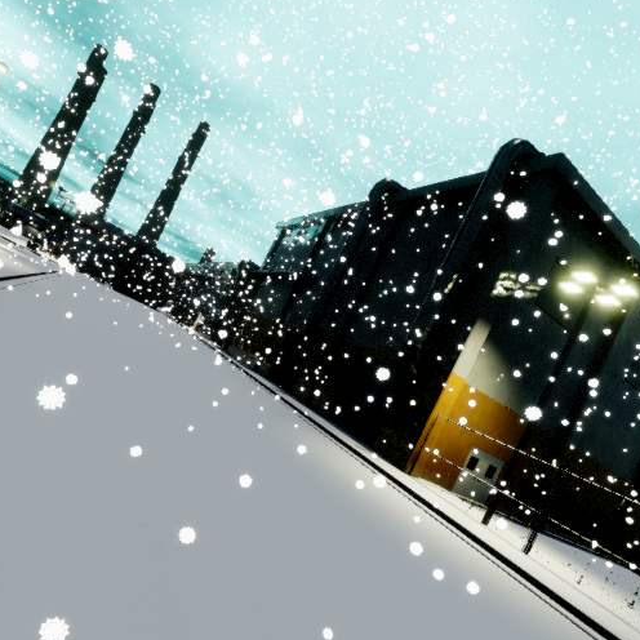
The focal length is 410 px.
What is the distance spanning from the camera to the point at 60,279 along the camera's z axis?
32885 millimetres

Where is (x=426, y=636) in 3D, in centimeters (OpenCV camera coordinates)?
(138, 417, 533)

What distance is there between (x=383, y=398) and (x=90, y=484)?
1916cm

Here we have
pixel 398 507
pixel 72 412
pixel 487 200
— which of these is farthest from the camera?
pixel 487 200

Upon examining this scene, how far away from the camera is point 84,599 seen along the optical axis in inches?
118

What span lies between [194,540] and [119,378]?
279 inches

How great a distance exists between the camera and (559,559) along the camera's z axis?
17217mm

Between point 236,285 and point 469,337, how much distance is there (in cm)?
3520

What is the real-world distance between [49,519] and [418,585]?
6.00m

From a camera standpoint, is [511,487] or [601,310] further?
[601,310]

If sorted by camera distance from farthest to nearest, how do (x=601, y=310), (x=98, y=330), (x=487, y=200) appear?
(x=601, y=310) > (x=487, y=200) > (x=98, y=330)

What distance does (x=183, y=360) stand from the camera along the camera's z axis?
20.9 meters

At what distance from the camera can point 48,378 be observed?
25.3ft

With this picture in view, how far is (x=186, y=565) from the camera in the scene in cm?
412

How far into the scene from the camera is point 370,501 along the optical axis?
11236mm

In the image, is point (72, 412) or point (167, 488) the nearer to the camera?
point (167, 488)

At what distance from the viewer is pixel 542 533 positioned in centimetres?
2359

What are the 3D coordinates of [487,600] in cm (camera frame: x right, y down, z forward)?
(320, 545, 801)

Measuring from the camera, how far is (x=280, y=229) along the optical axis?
46793 millimetres

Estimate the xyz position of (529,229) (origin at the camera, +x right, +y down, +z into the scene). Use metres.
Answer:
(9.40, -4.06, 20.06)

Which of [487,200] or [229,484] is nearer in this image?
[229,484]

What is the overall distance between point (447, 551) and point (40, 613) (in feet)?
31.7

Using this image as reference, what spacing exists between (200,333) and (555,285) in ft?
141
